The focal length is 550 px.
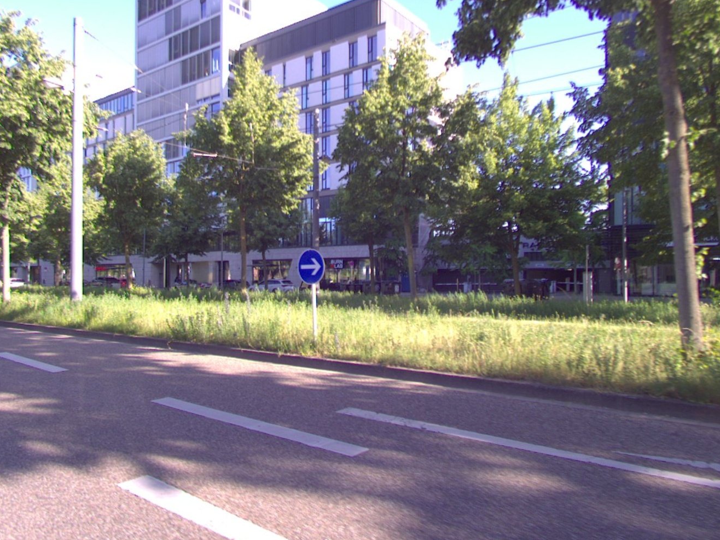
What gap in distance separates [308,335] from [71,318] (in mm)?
8299

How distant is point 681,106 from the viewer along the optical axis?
6.84 meters

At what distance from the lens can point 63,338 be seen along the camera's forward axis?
12.8 meters

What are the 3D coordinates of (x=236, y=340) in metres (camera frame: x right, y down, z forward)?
(-2.25, 1.25, 9.79)

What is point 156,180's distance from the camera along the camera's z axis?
107ft

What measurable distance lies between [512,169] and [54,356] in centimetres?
2577

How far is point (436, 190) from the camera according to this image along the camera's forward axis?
67.1 ft

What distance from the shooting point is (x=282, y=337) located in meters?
9.41

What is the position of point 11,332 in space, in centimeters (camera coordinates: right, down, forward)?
(-957, 167, 1435)

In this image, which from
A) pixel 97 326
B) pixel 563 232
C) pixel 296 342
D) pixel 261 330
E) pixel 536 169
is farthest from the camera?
pixel 536 169

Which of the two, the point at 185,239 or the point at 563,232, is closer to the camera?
the point at 563,232

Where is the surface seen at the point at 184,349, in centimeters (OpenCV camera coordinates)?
(-336, 147, 1021)

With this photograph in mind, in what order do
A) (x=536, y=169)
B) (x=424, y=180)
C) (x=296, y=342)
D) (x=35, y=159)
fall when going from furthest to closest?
1. (x=536, y=169)
2. (x=424, y=180)
3. (x=35, y=159)
4. (x=296, y=342)

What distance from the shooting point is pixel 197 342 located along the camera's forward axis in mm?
10298

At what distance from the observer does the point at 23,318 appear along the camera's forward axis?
49.6 feet

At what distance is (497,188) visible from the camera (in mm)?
33392

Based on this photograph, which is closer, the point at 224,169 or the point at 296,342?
the point at 296,342

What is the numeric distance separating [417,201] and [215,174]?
13.4 metres

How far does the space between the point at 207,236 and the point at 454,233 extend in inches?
903

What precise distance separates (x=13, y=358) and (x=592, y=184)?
90.6ft

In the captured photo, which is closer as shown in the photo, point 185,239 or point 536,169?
point 536,169

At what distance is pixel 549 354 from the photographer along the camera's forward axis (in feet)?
22.2

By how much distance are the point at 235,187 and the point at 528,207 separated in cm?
1577
